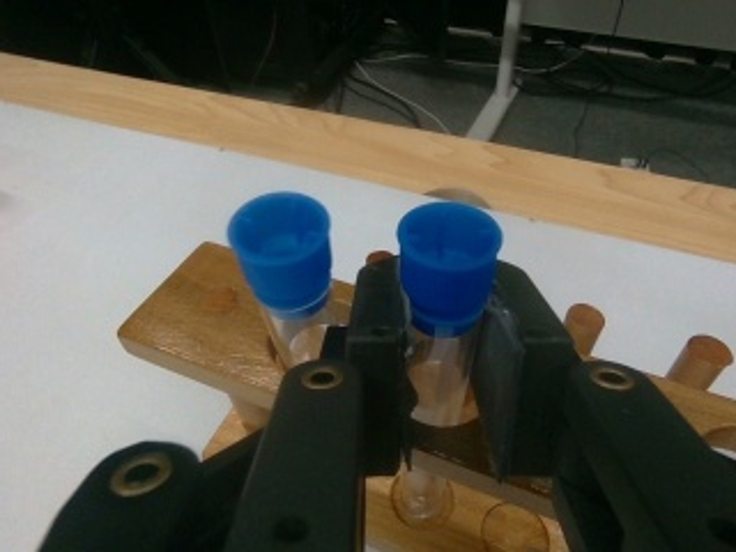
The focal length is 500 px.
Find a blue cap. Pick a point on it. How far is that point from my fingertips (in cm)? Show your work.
Where the fingertips would meet: pixel (427, 304), depth ≈ 11.2 cm
Blue cap: pixel (451, 235), depth ≈ 7.3 cm
Forward = object depth - fingertip depth = 7.3 - 11.2 = -3.9 cm
Right of the fingertips ≈ 0.1 cm
Down from the fingertips ≈ -1.2 cm
Straight-line distance = √(forward² + right² + down²) = √((-3.9)² + 0.1² + (-1.2)²) = 4.1 cm
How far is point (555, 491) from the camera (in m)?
0.074
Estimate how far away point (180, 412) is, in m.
0.196
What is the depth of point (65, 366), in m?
0.213
